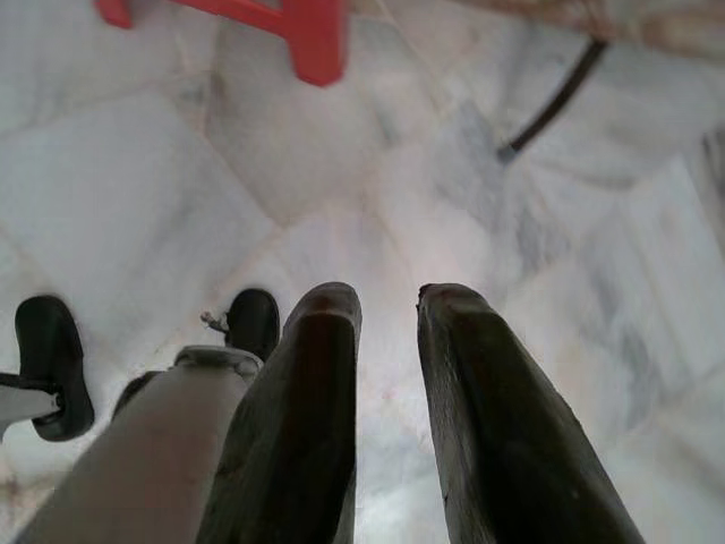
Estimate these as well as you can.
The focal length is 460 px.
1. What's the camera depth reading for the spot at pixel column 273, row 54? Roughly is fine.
about 64 centimeters
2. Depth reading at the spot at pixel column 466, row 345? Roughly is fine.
about 7 centimeters
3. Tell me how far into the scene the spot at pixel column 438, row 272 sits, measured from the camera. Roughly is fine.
about 67 centimeters
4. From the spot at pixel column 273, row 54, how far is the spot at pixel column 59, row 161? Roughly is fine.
about 32 centimeters
